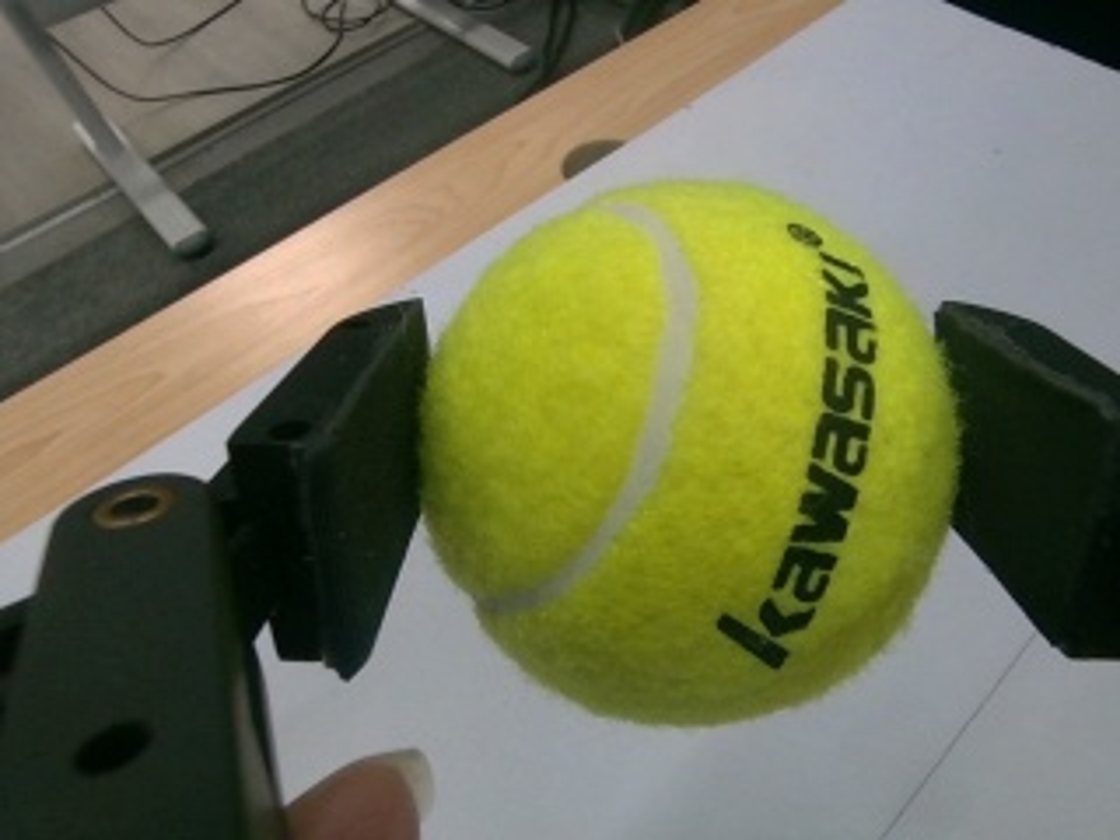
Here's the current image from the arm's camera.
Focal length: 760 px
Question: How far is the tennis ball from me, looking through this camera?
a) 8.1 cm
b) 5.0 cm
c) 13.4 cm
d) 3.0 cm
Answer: a

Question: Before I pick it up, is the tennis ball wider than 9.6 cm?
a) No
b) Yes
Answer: a

